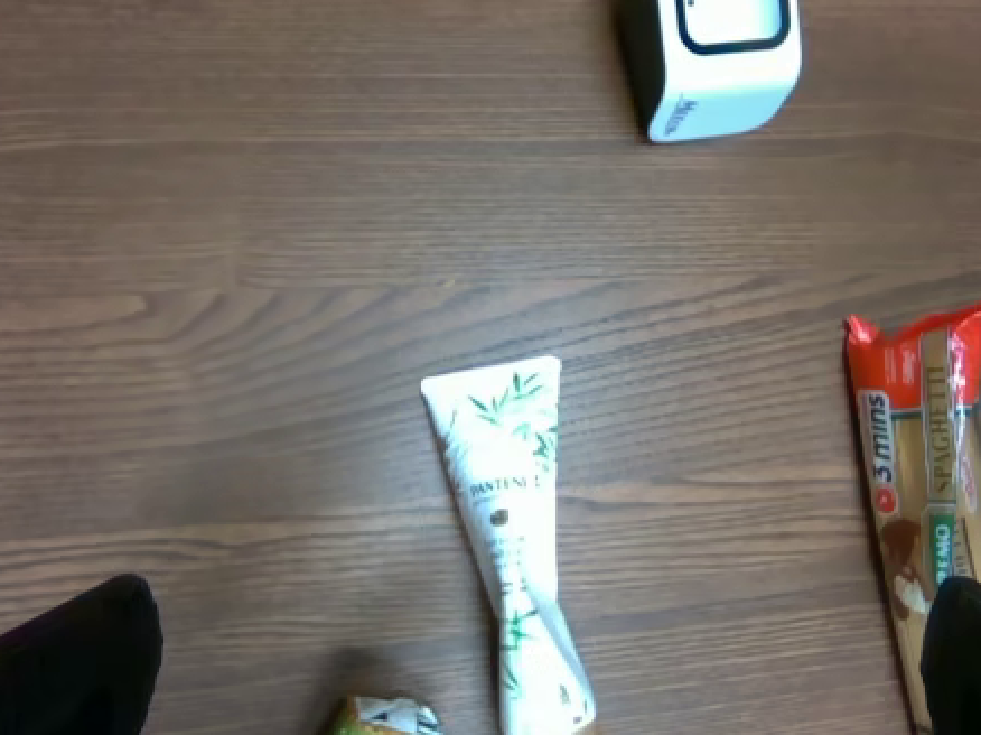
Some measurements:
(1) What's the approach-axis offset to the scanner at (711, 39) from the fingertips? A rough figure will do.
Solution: 15 inches.
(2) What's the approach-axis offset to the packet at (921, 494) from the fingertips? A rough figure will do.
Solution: 11 inches.
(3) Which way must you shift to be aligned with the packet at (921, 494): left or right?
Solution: Right.
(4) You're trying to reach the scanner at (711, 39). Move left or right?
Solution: Right.
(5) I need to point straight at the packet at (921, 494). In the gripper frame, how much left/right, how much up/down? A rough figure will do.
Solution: Right: 9 inches / down: 7 inches.
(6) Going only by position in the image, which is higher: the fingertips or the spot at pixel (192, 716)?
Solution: The fingertips.
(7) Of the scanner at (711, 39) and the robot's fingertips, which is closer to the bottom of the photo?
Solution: The robot's fingertips.
